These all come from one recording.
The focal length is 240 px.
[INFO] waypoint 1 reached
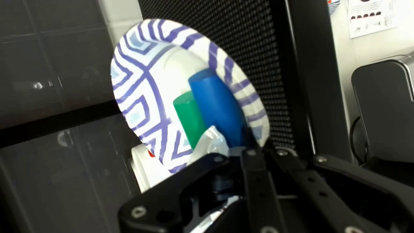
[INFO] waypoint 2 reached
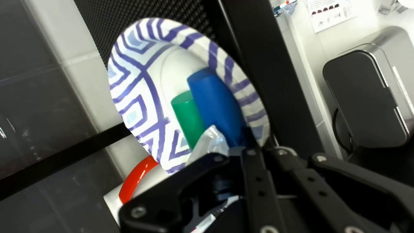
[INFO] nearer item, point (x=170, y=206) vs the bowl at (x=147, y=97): point (x=170, y=206)
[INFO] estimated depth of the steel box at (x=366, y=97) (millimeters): 533
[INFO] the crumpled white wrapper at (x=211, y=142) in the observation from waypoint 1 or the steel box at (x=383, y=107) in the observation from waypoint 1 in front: crumpled white wrapper
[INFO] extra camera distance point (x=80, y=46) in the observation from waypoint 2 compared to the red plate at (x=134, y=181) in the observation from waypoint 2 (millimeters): 145
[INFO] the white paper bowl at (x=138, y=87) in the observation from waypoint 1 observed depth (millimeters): 204
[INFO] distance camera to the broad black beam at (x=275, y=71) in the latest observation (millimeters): 176
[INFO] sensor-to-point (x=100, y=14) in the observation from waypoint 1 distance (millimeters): 408
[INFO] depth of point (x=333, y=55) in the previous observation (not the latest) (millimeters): 201
